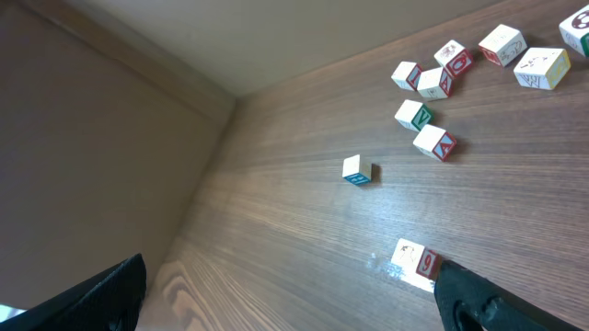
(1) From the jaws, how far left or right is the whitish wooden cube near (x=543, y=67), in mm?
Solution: Right 247 mm
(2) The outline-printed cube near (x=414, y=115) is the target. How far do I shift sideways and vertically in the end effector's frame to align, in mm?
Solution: Right 158 mm; down 31 mm
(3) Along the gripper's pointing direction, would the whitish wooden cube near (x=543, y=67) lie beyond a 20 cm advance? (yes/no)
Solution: Yes
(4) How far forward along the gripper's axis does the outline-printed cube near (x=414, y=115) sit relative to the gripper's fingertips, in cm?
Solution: ~30.9 cm
